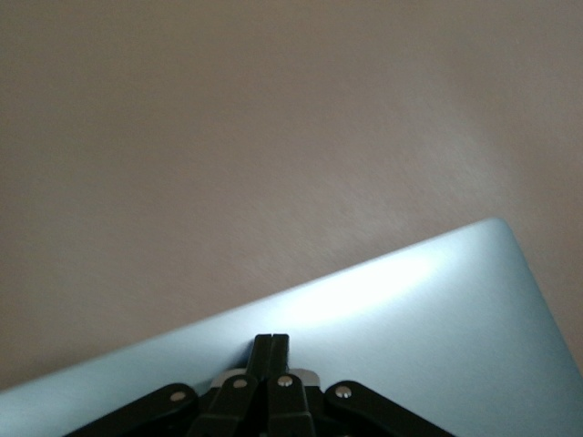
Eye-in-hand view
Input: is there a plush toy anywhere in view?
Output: no, none in view
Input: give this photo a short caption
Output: gripper over a flat silvery object
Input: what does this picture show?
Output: a black gripper at the bottom edge, in front of a smooth silvery-blue flat object with a rounded corner, against a plain brownish surface.
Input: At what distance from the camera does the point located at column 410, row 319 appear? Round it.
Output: 19 cm
